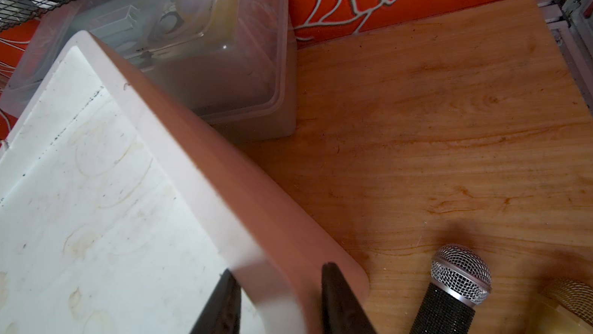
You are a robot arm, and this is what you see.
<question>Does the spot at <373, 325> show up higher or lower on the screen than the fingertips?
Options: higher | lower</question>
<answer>lower</answer>
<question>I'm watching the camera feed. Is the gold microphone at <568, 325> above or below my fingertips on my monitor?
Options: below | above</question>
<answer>below</answer>
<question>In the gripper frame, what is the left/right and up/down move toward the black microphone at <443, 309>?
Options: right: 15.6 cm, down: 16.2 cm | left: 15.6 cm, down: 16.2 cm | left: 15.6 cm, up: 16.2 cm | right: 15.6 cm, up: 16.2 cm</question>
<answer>right: 15.6 cm, down: 16.2 cm</answer>
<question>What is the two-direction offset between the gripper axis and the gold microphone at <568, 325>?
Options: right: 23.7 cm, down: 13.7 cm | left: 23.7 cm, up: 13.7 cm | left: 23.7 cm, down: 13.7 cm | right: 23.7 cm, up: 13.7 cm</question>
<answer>right: 23.7 cm, down: 13.7 cm</answer>
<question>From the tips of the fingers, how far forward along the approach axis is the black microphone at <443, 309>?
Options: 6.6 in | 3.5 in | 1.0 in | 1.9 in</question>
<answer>3.5 in</answer>
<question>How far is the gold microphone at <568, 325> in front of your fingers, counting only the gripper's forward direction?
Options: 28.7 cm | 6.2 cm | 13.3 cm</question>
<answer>6.2 cm</answer>
